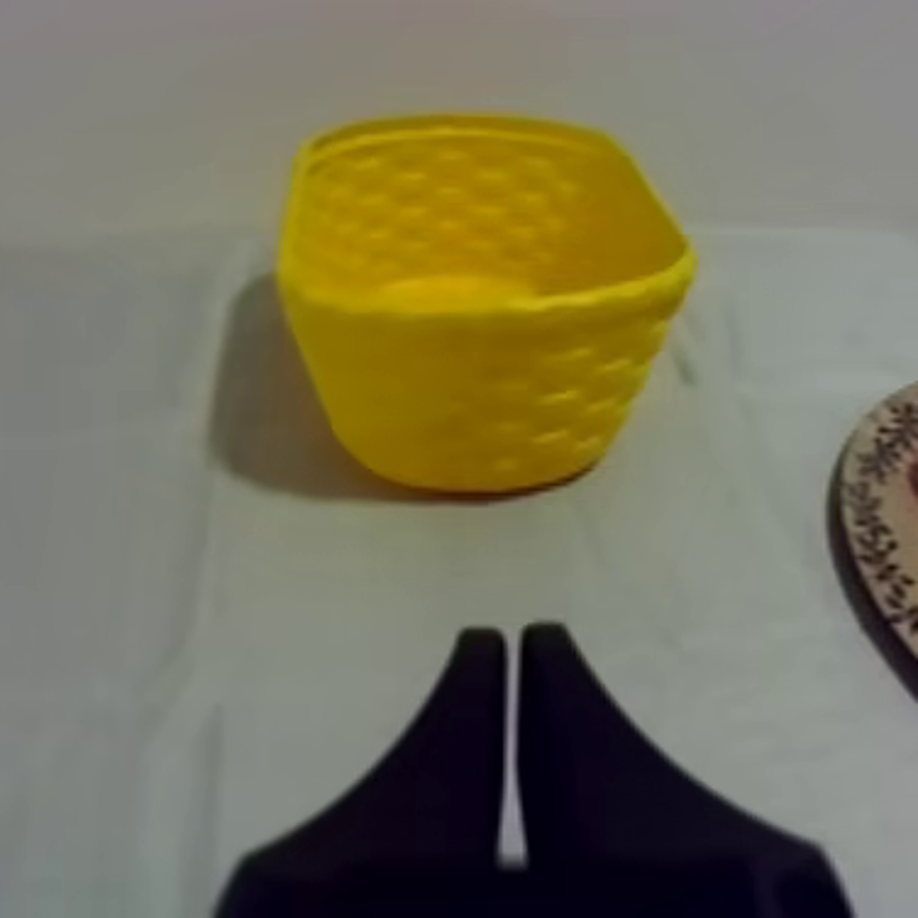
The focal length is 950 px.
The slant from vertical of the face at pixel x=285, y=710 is 90°.
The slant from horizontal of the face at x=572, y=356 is 87°.
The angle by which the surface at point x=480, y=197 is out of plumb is 5°.
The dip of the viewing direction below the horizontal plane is 40°.
